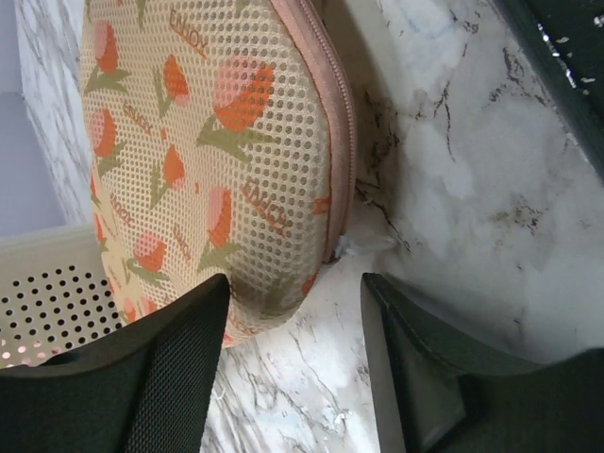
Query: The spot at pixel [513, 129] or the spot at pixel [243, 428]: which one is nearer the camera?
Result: spot at pixel [513, 129]
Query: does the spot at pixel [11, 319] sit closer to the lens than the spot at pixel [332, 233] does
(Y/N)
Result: N.
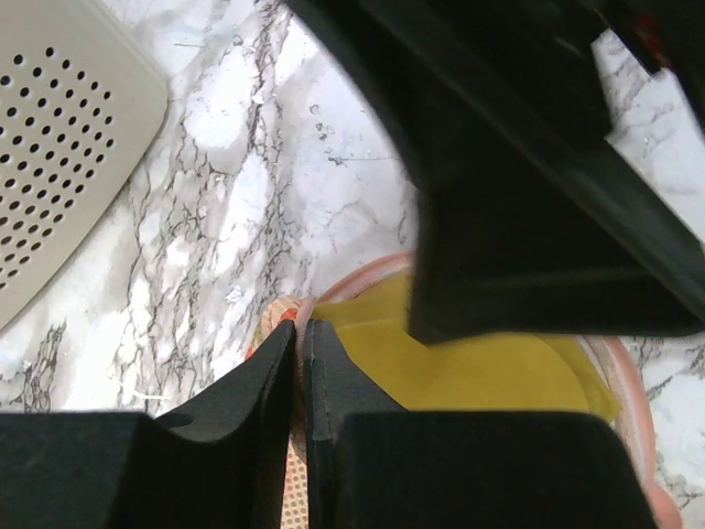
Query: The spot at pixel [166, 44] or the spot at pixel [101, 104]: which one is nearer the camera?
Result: spot at pixel [101, 104]
